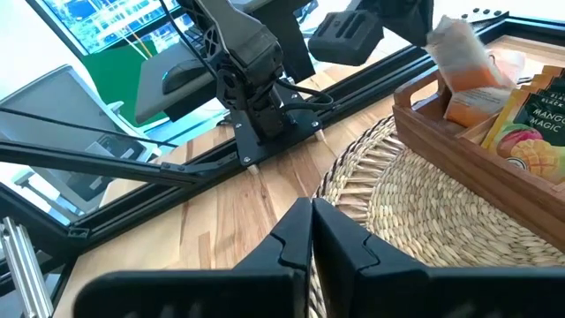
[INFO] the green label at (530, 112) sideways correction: 7 in to the right
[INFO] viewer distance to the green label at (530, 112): 9 in
